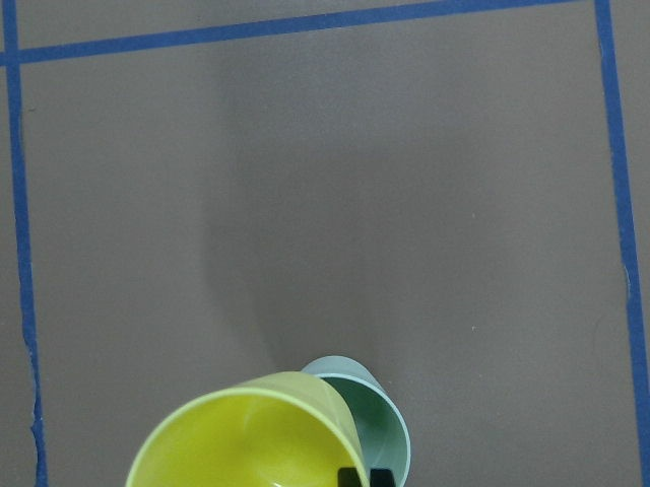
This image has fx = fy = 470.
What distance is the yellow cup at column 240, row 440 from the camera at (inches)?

7.9 in

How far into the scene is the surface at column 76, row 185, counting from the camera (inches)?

12.7 in

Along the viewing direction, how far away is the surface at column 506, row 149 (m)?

0.311 m

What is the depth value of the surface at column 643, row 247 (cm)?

30.6 cm

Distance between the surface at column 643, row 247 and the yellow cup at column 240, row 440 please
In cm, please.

27.9 cm

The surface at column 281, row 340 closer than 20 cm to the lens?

no

